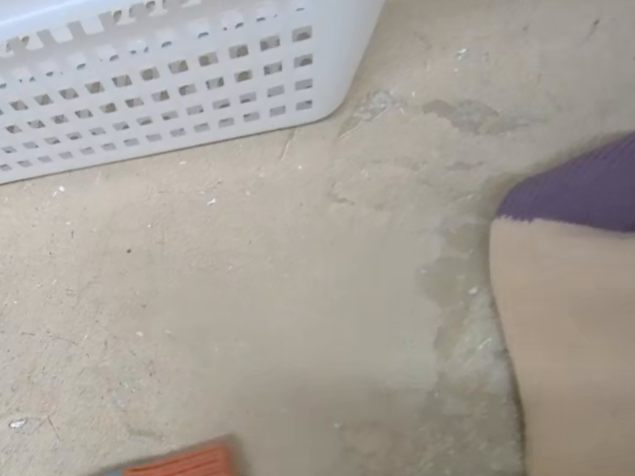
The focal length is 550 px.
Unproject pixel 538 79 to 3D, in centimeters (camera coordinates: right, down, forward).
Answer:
(8.1, -5.6, 26.8)

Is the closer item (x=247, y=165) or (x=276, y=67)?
(x=276, y=67)

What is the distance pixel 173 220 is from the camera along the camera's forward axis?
0.789 ft

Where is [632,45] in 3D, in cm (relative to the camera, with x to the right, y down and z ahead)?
(11.4, -6.6, 27.3)

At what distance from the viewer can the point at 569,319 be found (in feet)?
0.701

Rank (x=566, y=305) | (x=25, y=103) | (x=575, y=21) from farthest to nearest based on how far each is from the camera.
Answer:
(x=575, y=21) → (x=566, y=305) → (x=25, y=103)

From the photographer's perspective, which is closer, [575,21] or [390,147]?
[390,147]

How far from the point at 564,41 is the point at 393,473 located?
0.598 feet

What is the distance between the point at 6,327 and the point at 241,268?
10.8cm

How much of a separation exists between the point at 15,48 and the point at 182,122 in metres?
0.077

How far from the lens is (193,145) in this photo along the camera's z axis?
250 mm

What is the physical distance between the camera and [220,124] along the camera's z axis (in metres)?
0.239

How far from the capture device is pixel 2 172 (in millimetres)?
237

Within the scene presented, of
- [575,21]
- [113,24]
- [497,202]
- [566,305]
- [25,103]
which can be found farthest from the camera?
[575,21]

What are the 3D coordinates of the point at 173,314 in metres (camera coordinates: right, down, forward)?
(-0.058, 0.028, 0.217)

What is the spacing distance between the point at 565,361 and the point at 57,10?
0.187 meters

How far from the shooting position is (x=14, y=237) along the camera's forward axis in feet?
0.786

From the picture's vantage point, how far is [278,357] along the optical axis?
0.681 ft

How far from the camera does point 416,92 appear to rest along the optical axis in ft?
0.881

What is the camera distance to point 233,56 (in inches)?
7.86

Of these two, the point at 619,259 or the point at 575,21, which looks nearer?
the point at 619,259

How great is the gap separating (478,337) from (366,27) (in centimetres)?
10.6

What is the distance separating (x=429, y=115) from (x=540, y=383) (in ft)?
0.365
